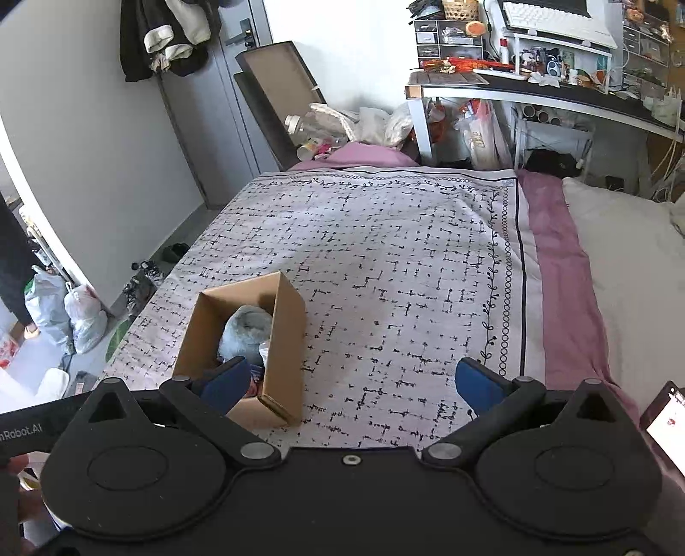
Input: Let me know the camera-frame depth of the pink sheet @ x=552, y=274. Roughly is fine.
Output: From where the picture was taken, the pink sheet @ x=552, y=274 is about 46cm away.
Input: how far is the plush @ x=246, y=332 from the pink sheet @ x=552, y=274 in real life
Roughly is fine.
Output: The estimated distance from the plush @ x=246, y=332 to the pink sheet @ x=552, y=274 is 48cm.
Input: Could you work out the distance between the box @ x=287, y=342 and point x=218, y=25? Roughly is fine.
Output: The box @ x=287, y=342 and point x=218, y=25 sit about 146cm from each other.
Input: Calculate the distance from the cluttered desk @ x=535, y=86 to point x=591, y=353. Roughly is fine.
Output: The cluttered desk @ x=535, y=86 and point x=591, y=353 sit about 70cm from each other.
